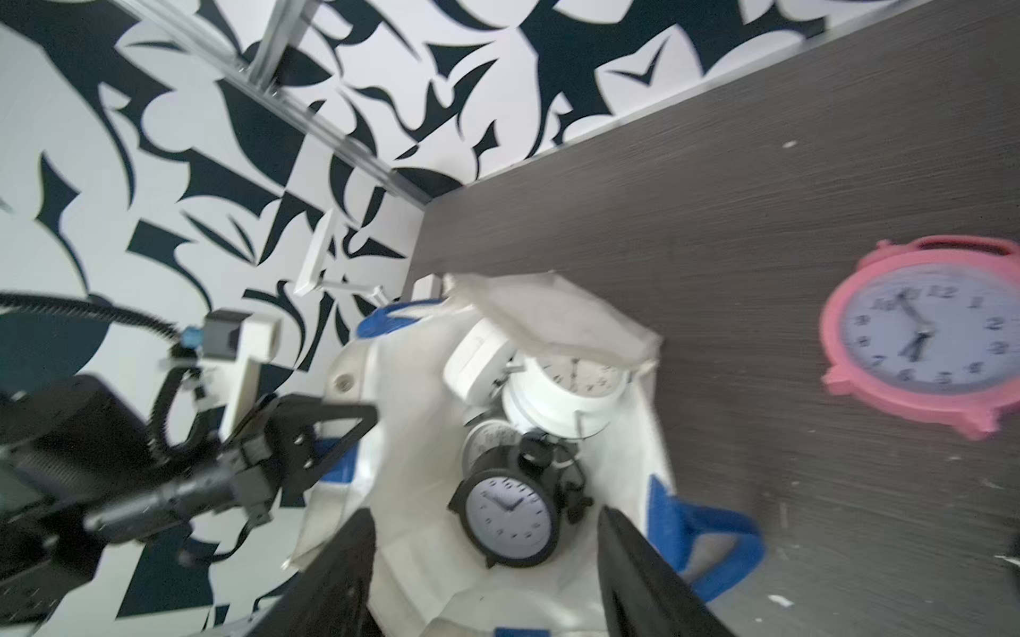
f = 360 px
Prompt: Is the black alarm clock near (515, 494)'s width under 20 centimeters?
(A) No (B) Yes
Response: (B)

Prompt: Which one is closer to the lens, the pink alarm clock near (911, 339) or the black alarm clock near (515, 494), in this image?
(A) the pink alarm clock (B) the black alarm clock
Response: (A)

